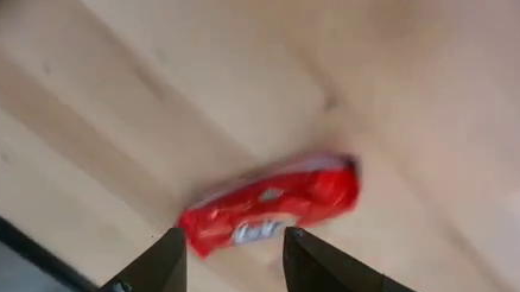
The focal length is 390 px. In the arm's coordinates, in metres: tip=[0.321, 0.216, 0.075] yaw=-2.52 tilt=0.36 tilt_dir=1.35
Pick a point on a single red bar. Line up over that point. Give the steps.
Single red bar: at (270, 204)
Where the gripper would land: (279, 134)
Offset right in the image ≈ 0.001 m
Offset up in the image ≈ -0.025 m
Image right, in the arm's axes = (cos(yaw), sin(yaw)) = (cos(-2.52), sin(-2.52)) = (-0.813, -0.582)
Image up, in the arm's axes = (-sin(yaw), cos(yaw)) = (0.582, -0.813)
Move = offset right · image right + offset up · image up = 0.001 · (-0.813, -0.582) + (-0.025) · (0.582, -0.813) = (-0.015, 0.020) m
New position = tip + move = (0.321, 0.216) + (-0.015, 0.020) = (0.306, 0.236) m
Distance to move = √((-0.015)² + 0.020²) = 0.025 m
Lined up before moving (within 0.02 m)? 0.025 ≥ 0.02, so no
